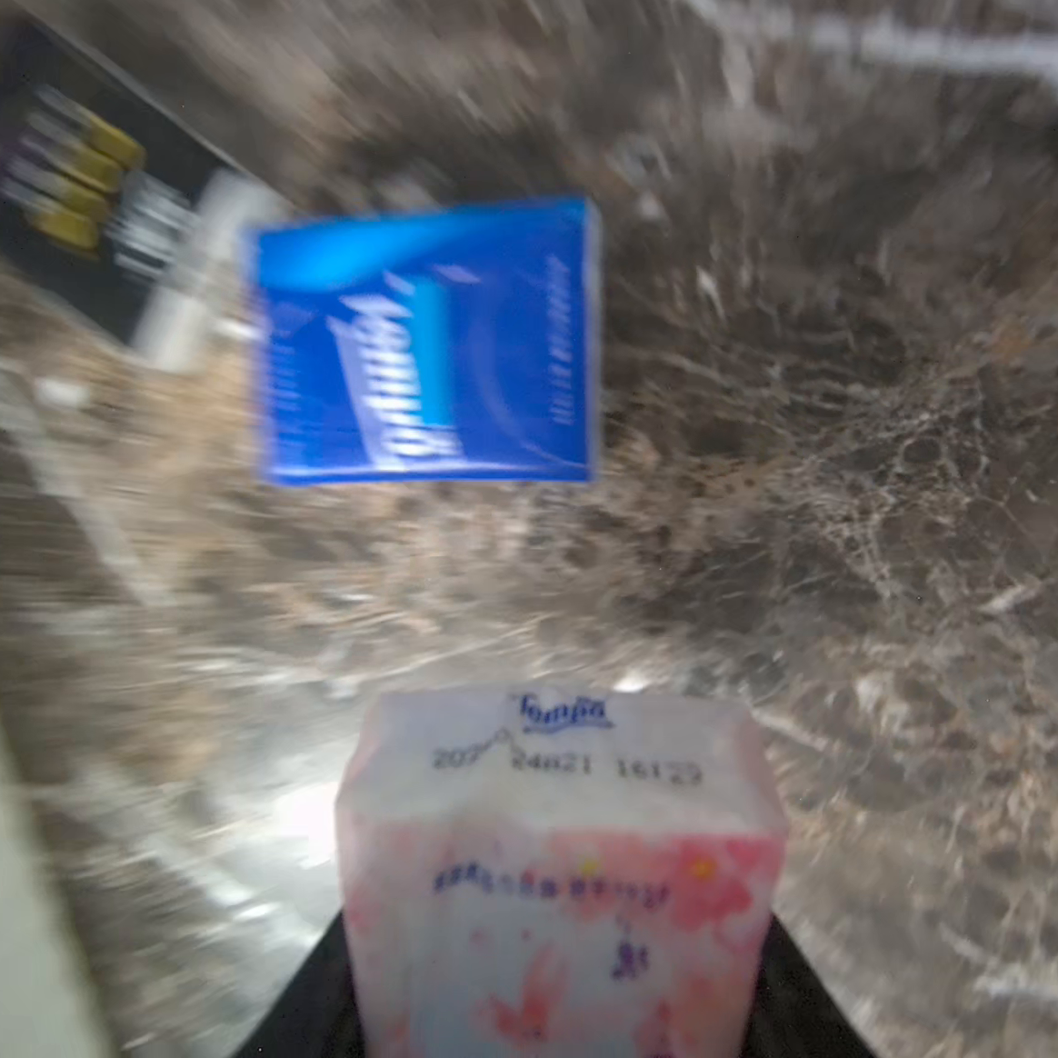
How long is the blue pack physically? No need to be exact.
approx. 0.07 m
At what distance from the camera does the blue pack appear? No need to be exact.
approx. 0.13 m
